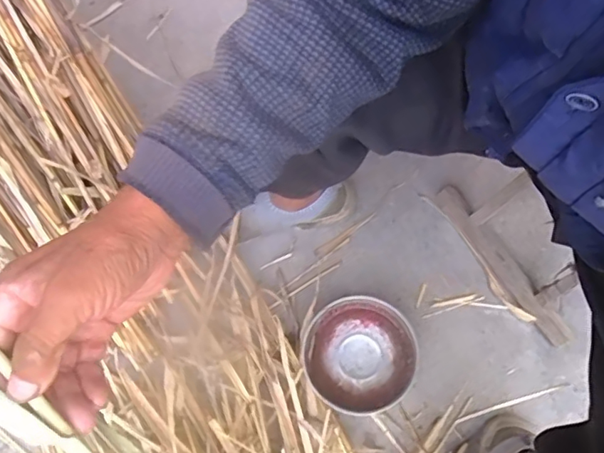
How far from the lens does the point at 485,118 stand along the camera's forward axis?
408 millimetres

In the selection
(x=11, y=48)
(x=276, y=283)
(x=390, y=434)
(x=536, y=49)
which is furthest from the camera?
(x=276, y=283)

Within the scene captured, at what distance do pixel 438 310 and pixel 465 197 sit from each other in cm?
20.0

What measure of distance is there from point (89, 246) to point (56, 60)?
0.42 metres

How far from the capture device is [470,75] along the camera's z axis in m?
0.42

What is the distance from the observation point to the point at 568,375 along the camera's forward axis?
0.80 m

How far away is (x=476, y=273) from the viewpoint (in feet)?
2.81

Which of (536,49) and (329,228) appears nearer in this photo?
(536,49)

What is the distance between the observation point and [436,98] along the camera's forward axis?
1.529ft

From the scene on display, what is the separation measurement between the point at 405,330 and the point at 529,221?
28.8 centimetres

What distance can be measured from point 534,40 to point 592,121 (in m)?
0.05

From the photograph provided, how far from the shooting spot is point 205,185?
0.33 metres

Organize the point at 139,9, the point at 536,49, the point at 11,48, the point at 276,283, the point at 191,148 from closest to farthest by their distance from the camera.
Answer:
the point at 536,49
the point at 191,148
the point at 11,48
the point at 276,283
the point at 139,9

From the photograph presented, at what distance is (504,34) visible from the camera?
0.32 meters

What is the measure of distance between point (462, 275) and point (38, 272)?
27.53 inches

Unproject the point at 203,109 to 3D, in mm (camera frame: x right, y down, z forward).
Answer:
(-60, -71, 322)

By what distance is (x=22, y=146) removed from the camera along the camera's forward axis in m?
0.62

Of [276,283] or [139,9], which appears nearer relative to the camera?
[276,283]

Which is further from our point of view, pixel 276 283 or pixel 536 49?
pixel 276 283

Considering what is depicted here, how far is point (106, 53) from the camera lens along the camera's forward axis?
0.94 metres

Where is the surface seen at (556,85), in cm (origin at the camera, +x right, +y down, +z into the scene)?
(13.3, -7.4, 27.7)

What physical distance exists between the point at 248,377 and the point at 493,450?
354 millimetres

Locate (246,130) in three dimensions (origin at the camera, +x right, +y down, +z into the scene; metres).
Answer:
(-0.034, -0.059, 0.325)
